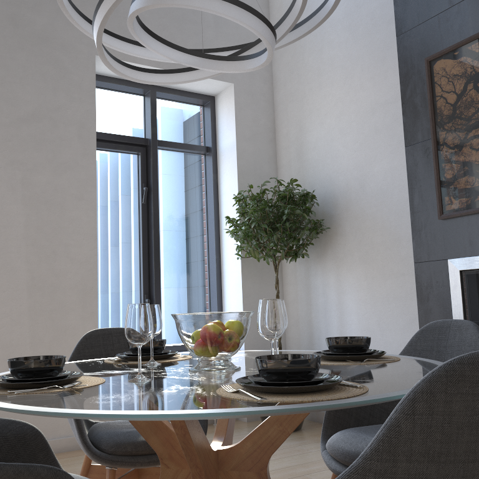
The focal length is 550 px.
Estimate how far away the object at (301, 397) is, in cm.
133.4
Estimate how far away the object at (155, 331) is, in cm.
206.4
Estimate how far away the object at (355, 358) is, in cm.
198.3
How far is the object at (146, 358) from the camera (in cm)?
227.8
